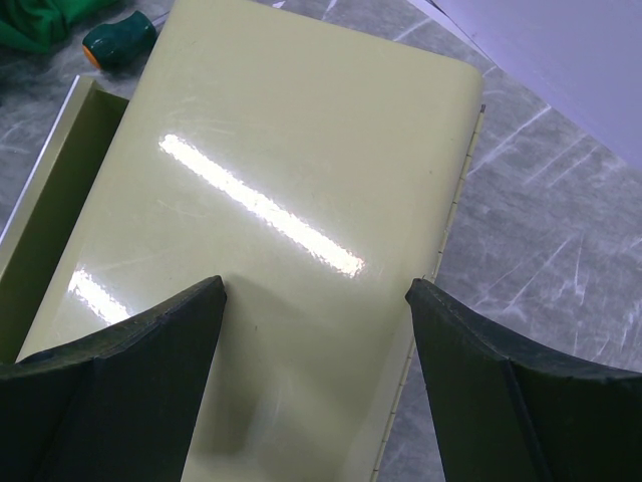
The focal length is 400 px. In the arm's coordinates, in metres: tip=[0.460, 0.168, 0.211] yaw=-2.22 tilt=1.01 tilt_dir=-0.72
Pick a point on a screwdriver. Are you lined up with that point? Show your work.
Screwdriver: pixel (112, 44)
Spot straight below the gripper: (314, 287)
Gap right in the picture: about -0.161 m
Gap up in the picture: about 0.200 m
Picture right, in the arm's axes = (cos(yaw), sin(yaw)) = (cos(-2.22), sin(-2.22)) = (-0.605, -0.797)
Picture up, in the arm's axes = (-sin(yaw), cos(yaw)) = (0.797, -0.605)
Move = gap right * picture right + gap up * picture up = -0.161 * (-0.605, -0.797) + 0.200 * (0.797, -0.605) = (0.257, 0.007) m
Goal = tip + move = (0.460, 0.168) + (0.257, 0.007) = (0.717, 0.175) m
Distance to move = sqrt(0.257^2 + 0.007^2) = 0.257 m
Lined up (within 0.02 m)? 0.257 >= 0.02, so no
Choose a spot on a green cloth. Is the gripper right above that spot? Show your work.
Green cloth: pixel (32, 24)
Spot straight below the gripper: (314, 287)
Gap right in the picture: about -0.227 m
Gap up in the picture: about 0.216 m
Picture right, in the arm's axes = (cos(yaw), sin(yaw)) = (cos(-2.22), sin(-2.22)) = (-0.605, -0.797)
Picture up, in the arm's axes = (-sin(yaw), cos(yaw)) = (0.797, -0.605)
Move = gap right * picture right + gap up * picture up = -0.227 * (-0.605, -0.797) + 0.216 * (0.797, -0.605) = (0.309, 0.050) m
Goal = tip + move = (0.460, 0.168) + (0.309, 0.050) = (0.769, 0.218) m
Distance to move = sqrt(0.309^2 + 0.050^2) = 0.313 m
Lined up (within 0.02 m)? 0.313 >= 0.02, so no
